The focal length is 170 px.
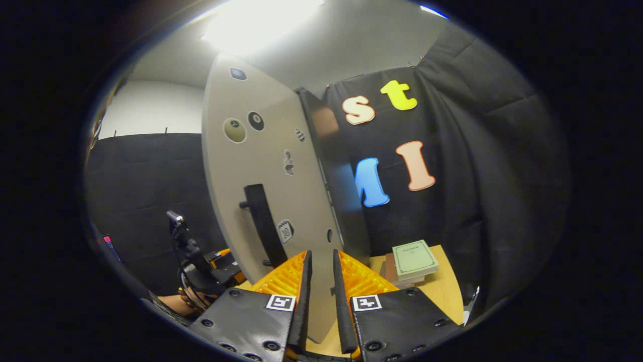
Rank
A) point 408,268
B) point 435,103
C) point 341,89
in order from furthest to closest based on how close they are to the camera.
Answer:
point 341,89 > point 435,103 > point 408,268

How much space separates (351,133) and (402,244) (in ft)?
0.66

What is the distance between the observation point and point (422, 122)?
0.18 meters

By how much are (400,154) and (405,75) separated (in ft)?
0.52

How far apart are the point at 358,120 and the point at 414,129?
8.3cm

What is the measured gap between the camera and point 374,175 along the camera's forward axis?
211mm

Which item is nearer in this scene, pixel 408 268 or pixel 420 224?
pixel 408 268

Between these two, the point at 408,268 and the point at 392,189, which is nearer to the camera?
the point at 408,268

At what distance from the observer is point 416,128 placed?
0.18 metres

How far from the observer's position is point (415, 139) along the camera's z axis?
185 mm

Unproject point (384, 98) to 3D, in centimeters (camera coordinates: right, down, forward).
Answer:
(9.4, -14.9, 19.8)

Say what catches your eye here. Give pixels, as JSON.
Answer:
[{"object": "black handle", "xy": [260, 221]}]

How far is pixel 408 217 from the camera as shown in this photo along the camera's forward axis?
7.70 inches

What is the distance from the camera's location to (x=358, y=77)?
0.21m

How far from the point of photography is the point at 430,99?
16.2cm

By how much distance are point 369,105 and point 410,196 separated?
0.16m

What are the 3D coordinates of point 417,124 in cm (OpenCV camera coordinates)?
(13.2, -9.5, 18.1)

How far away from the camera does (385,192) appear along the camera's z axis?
0.21 metres
